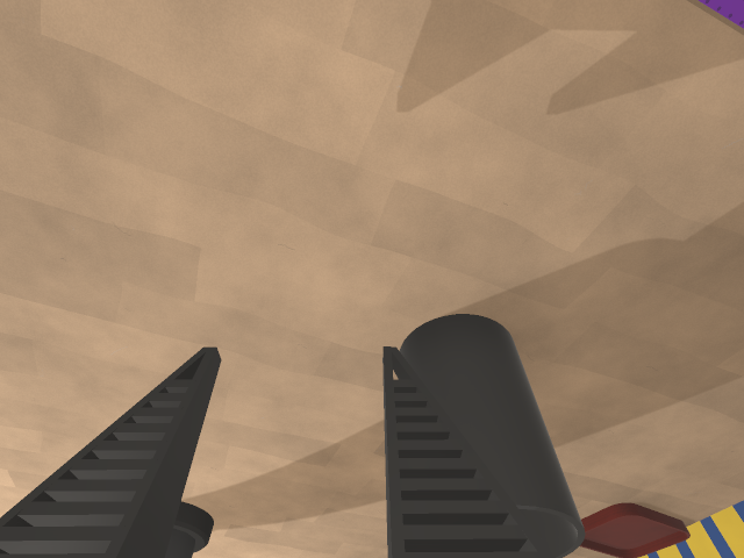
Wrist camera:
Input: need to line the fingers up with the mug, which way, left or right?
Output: right
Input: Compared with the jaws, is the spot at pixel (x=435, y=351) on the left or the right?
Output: right
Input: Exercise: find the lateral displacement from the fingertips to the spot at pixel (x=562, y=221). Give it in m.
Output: right: 0.120 meters
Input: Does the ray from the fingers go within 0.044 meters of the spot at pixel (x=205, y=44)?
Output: nope
